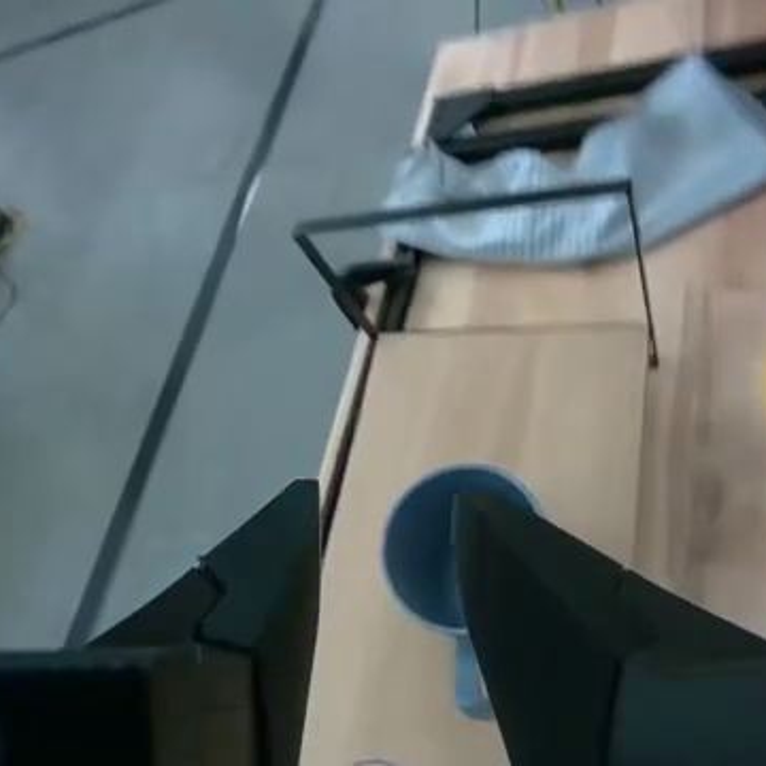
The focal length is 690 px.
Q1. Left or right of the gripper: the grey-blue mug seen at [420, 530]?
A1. The answer is right.

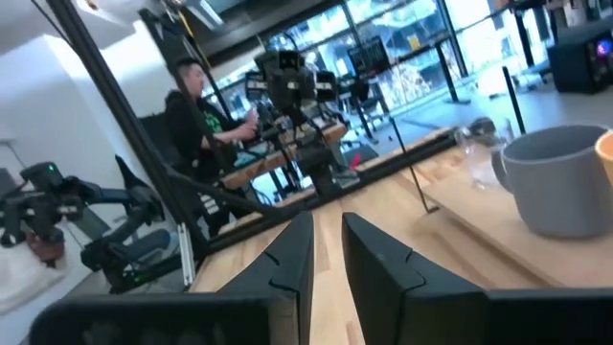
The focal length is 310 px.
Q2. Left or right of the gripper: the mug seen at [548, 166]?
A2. The answer is right.

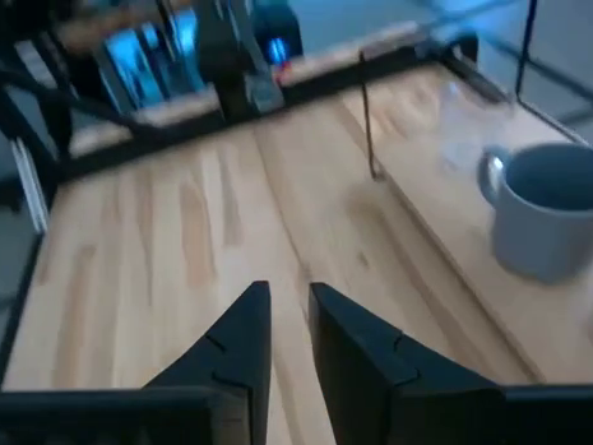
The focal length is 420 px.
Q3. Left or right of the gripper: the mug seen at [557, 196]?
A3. The answer is right.

